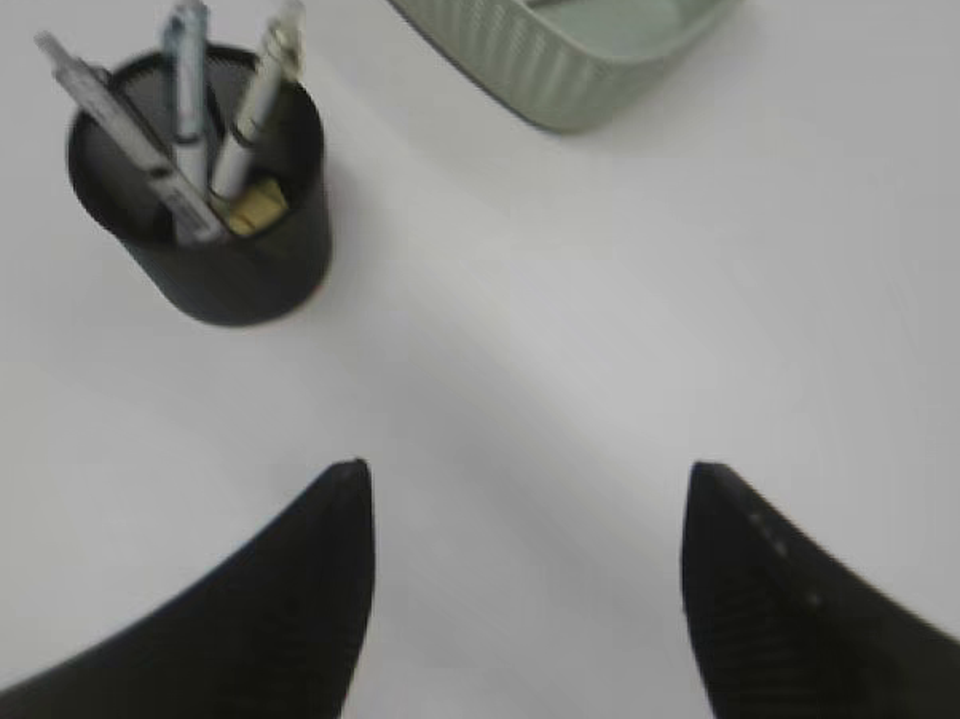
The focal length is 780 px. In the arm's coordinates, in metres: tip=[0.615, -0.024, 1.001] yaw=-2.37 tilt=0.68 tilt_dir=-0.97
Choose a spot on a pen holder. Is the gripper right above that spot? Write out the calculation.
Pen holder: at (208, 225)
Where the gripper would land: (444, 541)
Gap right in the picture ≈ -0.096 m
Gap up in the picture ≈ 0.113 m
Picture right, in the arm's axes = (cos(yaw), sin(yaw)) = (cos(-2.37), sin(-2.37)) = (-0.717, -0.697)
Picture up, in the arm's axes = (-sin(yaw), cos(yaw)) = (0.697, -0.717)
Move = gap right × picture right + gap up × picture up = -0.096 × (-0.717, -0.697) + 0.113 × (0.697, -0.717) = (0.148, -0.014) m
Target = tip + move = (0.615, -0.024) + (0.148, -0.014) = (0.763, -0.038) m
Length of the move = √(0.148² + (-0.014)²) = 0.149 m
Lined up (within 0.02 m)? 0.149 ≥ 0.02, so no
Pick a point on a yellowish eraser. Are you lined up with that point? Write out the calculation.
Yellowish eraser: at (255, 206)
Where the gripper would land: (444, 541)
Gap right in the picture ≈ -0.084 m
Gap up in the picture ≈ 0.132 m
Picture right, in the arm's axes = (cos(yaw), sin(yaw)) = (cos(-2.37), sin(-2.37)) = (-0.717, -0.697)
Picture up, in the arm's axes = (-sin(yaw), cos(yaw)) = (0.697, -0.717)
Move = gap right × picture right + gap up × picture up = -0.084 × (-0.717, -0.697) + 0.132 × (0.697, -0.717) = (0.152, -0.036) m
Target = tip + move = (0.615, -0.024) + (0.152, -0.036) = (0.767, -0.060) m
Length of the move = √(0.152² + (-0.036)²) = 0.156 m
Lined up (within 0.02 m)? 0.156 ≥ 0.02, so no
